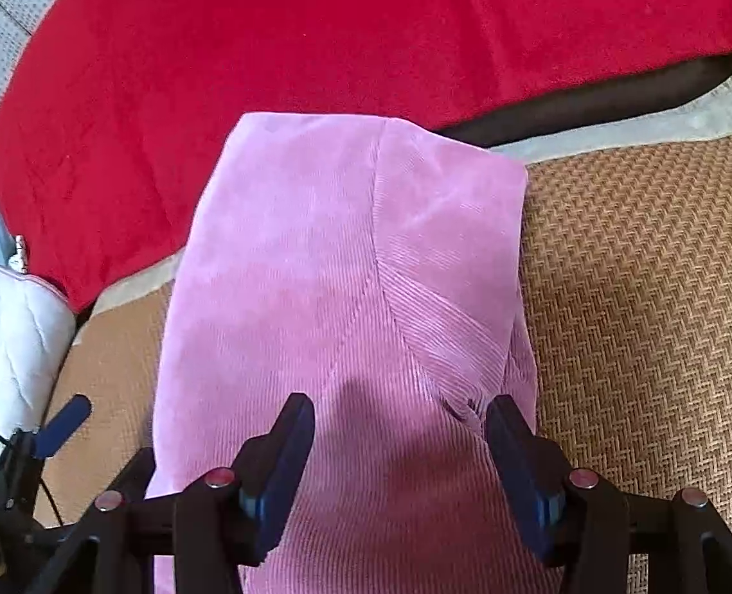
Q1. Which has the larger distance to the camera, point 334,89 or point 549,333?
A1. Point 334,89.

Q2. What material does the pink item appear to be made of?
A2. Ribbed corduroy fabric

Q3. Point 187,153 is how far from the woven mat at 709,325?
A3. Approximately 19.5 inches.

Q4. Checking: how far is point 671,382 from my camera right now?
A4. Approximately 5.2 inches.

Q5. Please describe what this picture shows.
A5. A folded pink corduroy item lies on a brown woven surface between the dark fingers of a gripper, with a bright red cloth item behind it and a white quilted item at the left edge.

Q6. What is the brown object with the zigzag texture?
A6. A woven mat

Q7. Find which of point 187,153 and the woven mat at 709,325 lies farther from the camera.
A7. Point 187,153.

